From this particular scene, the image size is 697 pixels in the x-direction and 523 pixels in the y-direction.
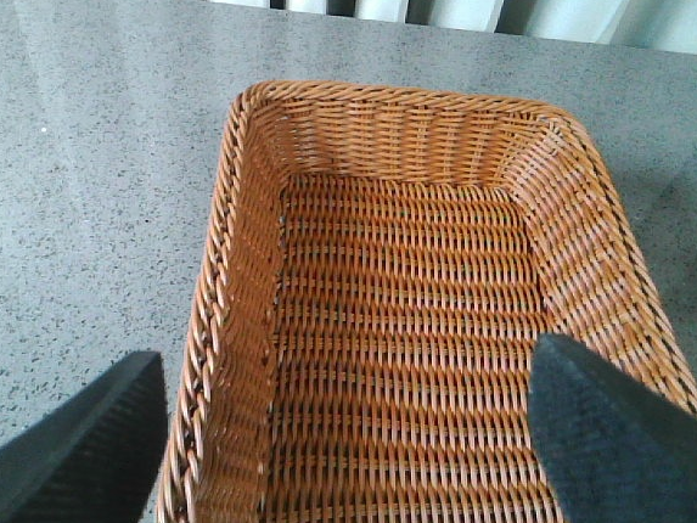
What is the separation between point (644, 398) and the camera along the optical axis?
0.083 meters

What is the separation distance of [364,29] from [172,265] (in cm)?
32.6

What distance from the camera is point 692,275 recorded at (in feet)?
1.399

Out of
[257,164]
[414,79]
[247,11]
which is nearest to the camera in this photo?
[257,164]

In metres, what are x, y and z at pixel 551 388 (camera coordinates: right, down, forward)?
(0.034, 0.021, 0.101)

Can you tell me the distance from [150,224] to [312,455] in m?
0.190

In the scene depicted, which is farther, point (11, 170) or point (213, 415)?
point (11, 170)

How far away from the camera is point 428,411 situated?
0.326m

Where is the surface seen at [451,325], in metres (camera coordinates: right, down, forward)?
(0.062, 0.038, 0.360)

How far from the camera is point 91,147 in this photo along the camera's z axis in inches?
17.18

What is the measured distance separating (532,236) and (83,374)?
0.954 feet

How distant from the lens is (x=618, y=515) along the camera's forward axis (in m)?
0.082

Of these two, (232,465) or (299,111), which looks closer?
(232,465)

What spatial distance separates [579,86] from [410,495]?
427 millimetres

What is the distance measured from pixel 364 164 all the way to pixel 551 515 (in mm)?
248

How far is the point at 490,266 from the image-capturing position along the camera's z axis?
391 millimetres

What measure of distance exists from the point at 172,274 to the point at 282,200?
8.8 cm

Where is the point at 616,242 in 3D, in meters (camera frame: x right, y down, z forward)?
(0.155, -0.011, 0.344)

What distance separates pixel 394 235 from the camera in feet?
1.316

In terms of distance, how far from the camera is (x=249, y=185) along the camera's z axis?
36.2 cm

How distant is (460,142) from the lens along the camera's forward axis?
1.385 ft

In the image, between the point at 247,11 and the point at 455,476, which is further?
the point at 247,11

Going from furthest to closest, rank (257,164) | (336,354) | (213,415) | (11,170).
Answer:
(11,170) → (257,164) → (336,354) → (213,415)
